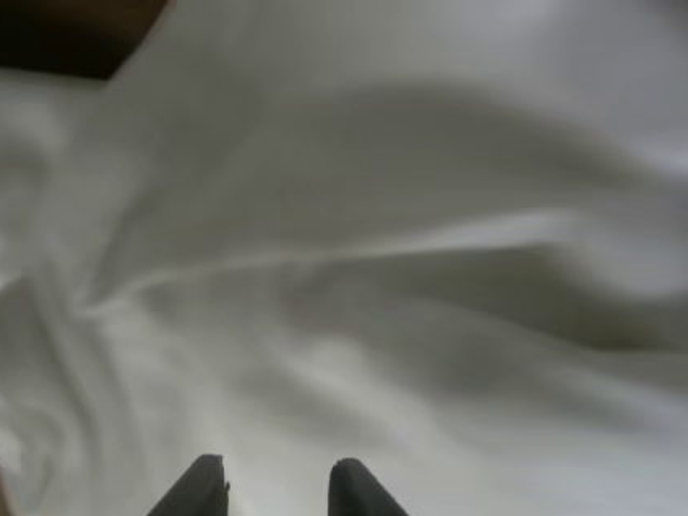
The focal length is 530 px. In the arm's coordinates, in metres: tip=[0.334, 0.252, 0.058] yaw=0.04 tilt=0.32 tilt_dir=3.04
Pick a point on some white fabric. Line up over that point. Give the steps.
White fabric: at (408, 249)
Going straight down, the gripper lands at: (348, 330)
Offset right in the picture ~ 0.015 m
Offset up in the picture ~ 0.025 m
Picture right, in the arm's axes = (cos(yaw), sin(yaw)) = (cos(0.04), sin(0.04)) = (0.999, 0.040)
Picture up, in the arm's axes = (-sin(yaw), cos(yaw)) = (-0.040, 0.999)
Move = offset right * picture right + offset up * picture up = 0.015 * (0.999, 0.040) + 0.025 * (-0.040, 0.999) = (0.014, 0.026) m
Goal = tip + move = (0.334, 0.252) + (0.014, 0.026) = (0.348, 0.278) m
Distance to move = sqrt(0.014**2 + 0.026**2) = 0.030 m
Lined up to begin with (within 0.02 m)? 0.030 >= 0.02, so no
